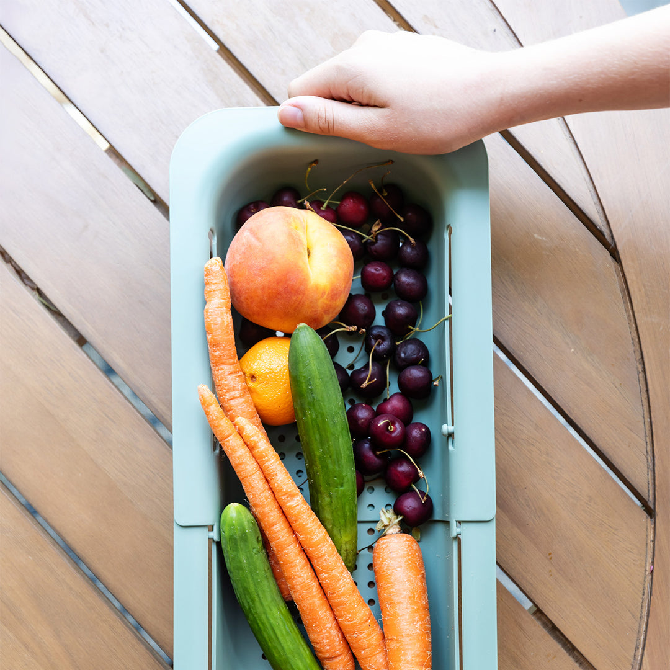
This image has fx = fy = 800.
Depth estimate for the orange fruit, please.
In camera coordinates, the orange fruit has a depth of 49.1 cm.
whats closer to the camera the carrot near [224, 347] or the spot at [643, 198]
Between the spot at [643, 198] and the carrot near [224, 347], the nearer to the camera turns out to be the carrot near [224, 347].
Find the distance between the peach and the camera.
The distance between the lens and the peach is 46.8 cm.
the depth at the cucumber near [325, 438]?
The camera is separated from the cucumber near [325, 438] by 47.9 cm.
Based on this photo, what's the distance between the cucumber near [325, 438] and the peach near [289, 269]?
The Euclidean distance from the cucumber near [325, 438] to the peach near [289, 269] measures 10.3 cm.
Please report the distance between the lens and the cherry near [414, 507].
The cherry near [414, 507] lies at roughly 50.2 cm from the camera.
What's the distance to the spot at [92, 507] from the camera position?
The scene depth at the spot at [92, 507] is 53.6 cm.
